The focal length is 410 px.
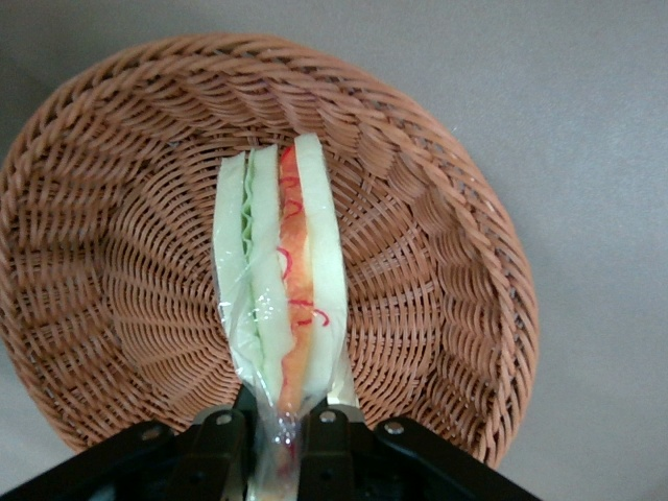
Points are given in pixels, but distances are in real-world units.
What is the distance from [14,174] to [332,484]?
8.35 inches

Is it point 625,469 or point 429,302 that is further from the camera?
point 625,469

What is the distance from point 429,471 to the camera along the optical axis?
0.094 meters

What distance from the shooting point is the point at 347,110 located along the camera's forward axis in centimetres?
16.0

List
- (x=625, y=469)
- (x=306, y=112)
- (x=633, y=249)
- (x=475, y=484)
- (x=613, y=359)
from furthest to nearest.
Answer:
(x=625, y=469) > (x=613, y=359) > (x=633, y=249) > (x=306, y=112) > (x=475, y=484)

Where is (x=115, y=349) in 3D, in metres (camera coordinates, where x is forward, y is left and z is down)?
(0.277, 0.152, 0.064)

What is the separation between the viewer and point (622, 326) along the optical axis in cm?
22.7

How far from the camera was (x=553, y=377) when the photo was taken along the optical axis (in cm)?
24.5

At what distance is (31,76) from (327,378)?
10.07 inches

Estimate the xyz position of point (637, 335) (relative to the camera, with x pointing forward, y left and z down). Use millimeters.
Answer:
(228, -170, 45)

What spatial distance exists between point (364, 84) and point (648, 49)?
0.447 ft

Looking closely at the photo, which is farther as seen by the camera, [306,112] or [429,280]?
[429,280]

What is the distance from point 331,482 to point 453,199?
11.5 centimetres

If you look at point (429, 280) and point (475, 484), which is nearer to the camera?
point (475, 484)

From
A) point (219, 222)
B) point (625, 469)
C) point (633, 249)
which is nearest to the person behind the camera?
point (219, 222)

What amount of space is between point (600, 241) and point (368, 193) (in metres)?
0.127

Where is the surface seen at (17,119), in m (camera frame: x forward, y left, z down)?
(0.251, 0.199, -0.085)

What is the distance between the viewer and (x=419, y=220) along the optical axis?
211 millimetres

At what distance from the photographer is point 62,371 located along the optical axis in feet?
0.833

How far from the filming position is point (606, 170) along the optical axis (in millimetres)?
203

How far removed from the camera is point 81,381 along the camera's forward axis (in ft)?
0.861

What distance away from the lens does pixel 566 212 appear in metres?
0.213

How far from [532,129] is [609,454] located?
210mm
